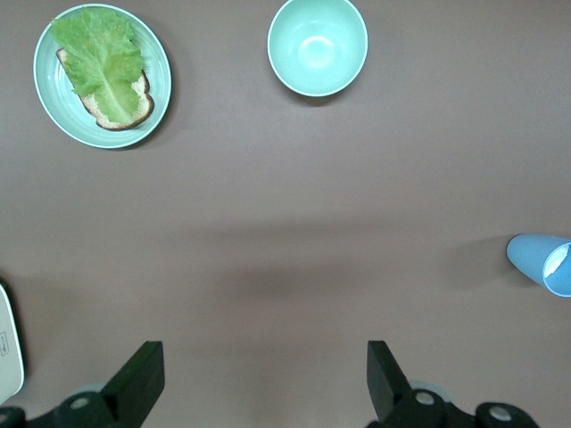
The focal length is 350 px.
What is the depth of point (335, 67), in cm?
50.1
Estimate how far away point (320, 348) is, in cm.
60.2
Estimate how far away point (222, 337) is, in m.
0.60
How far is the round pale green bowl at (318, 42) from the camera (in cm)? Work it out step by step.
Actual size ≈ 13.4 cm
Edge pixels: (268, 48), (367, 48)
Apparent size = 367 − 268 = 99 px
Distance = focal length × actual size ÷ apparent size = 350 × 13.4 ÷ 99 = 47.4 cm
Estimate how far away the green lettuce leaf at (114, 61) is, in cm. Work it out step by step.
Actual size ≈ 11.0 cm
Edge pixels: (69, 78), (140, 52)
Apparent size = √((140 − 69)² + (78 − 52)²) = 76 px
Distance = focal length × actual size ÷ apparent size = 350 × 11.0 ÷ 76 = 50.7 cm
